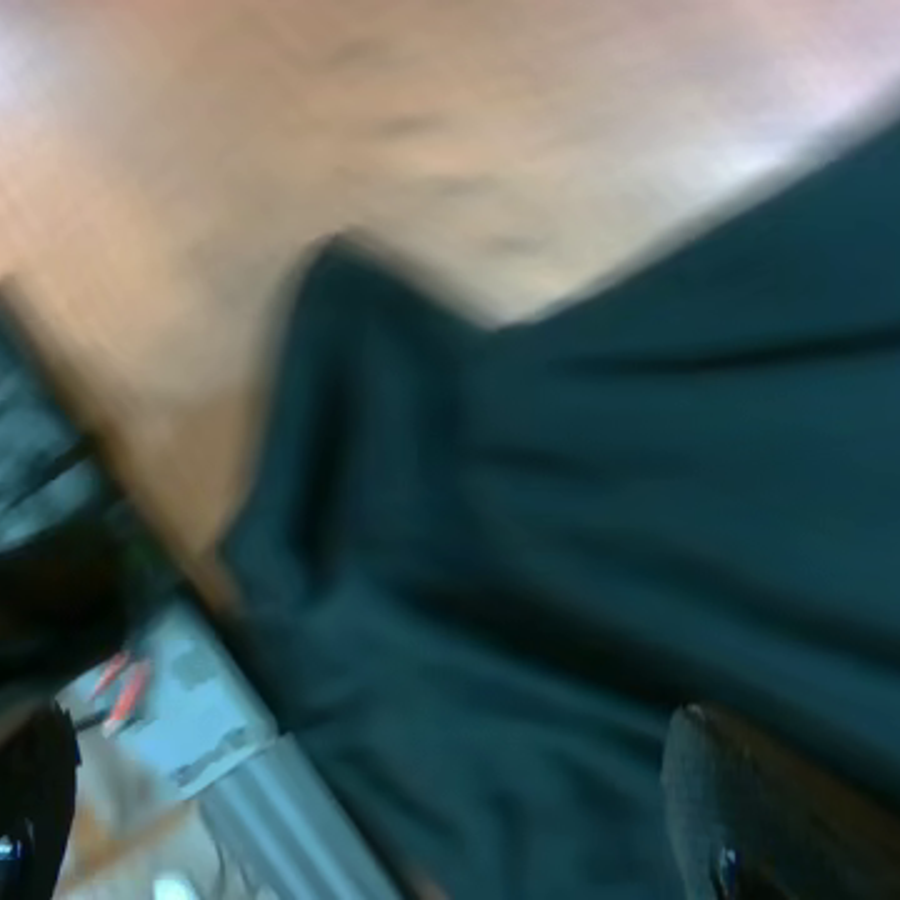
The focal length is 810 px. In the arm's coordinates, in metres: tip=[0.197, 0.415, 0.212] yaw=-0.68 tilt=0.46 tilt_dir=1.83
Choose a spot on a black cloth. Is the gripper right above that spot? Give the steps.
Black cloth: pixel (778, 488)
Where the gripper would land: (591, 452)
Offset right in the picture ≈ 0.062 m
Offset up in the picture ≈ -0.008 m
Picture right, in the arm's axes = (cos(yaw), sin(yaw)) = (cos(-0.68), sin(-0.68)) = (0.778, -0.629)
Picture up, in the arm's axes = (-sin(yaw), cos(yaw)) = (0.629, 0.778)
Move = offset right * picture right + offset up * picture up = 0.062 * (0.778, -0.629) + (-0.008) * (0.629, 0.778) = (0.043, -0.045) m
Goal = tip + move = (0.197, 0.415) + (0.043, -0.045) = (0.240, 0.370) m
Length of the move = sqrt(0.043^2 + (-0.045)^2) = 0.062 m
Lined up (within 0.02 m)? 0.062 >= 0.02, so no
